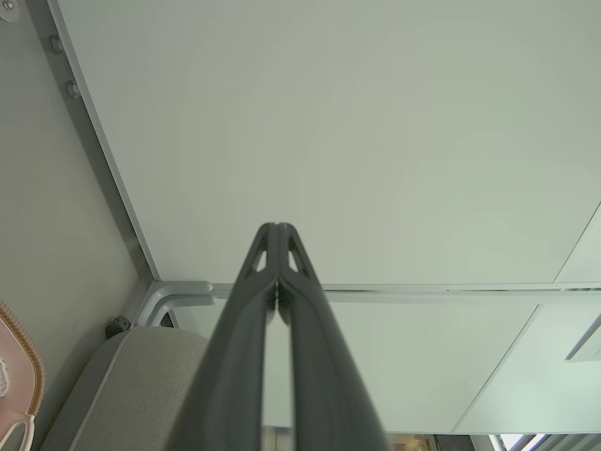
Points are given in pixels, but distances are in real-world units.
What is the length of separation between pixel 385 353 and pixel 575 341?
2.187 ft

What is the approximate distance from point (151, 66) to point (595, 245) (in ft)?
4.002

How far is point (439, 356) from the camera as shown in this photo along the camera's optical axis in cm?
115.3

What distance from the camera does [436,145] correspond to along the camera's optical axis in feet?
2.394

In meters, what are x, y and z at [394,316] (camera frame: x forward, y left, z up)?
(1.035, -0.310, -0.303)

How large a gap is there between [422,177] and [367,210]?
5.97 inches

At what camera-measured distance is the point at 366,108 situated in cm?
68.8

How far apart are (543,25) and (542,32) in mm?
12

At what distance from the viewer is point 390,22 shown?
1.962 ft

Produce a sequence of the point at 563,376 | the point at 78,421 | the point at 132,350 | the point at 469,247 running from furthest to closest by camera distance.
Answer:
1. the point at 563,376
2. the point at 469,247
3. the point at 132,350
4. the point at 78,421

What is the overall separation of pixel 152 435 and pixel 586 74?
1101mm

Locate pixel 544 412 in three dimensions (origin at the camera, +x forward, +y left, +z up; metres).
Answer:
(1.411, -1.122, -0.858)

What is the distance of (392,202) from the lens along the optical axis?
0.816 meters

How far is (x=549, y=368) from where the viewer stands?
3.969 ft

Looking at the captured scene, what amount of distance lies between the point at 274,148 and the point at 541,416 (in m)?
1.760

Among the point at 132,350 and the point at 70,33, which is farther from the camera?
the point at 132,350

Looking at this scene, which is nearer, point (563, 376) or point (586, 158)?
point (586, 158)

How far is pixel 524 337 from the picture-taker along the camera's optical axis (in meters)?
1.100

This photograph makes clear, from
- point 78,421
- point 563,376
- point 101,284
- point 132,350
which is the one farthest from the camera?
point 563,376

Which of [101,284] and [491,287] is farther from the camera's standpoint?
[491,287]

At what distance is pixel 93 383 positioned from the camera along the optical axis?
24.23 inches

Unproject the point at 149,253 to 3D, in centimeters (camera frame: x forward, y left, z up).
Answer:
(88.1, 45.8, -8.4)

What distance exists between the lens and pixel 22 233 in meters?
0.540
